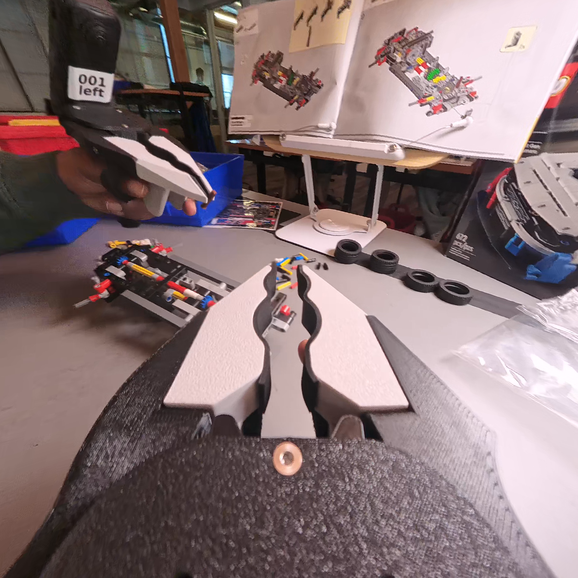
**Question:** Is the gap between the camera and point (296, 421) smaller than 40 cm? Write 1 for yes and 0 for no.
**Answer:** 1

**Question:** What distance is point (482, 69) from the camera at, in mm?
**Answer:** 294 mm

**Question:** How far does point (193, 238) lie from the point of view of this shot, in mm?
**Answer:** 465 mm

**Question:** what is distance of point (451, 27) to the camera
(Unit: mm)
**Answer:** 300 mm

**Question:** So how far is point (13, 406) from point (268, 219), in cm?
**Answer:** 48 cm

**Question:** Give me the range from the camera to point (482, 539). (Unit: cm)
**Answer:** 4 cm

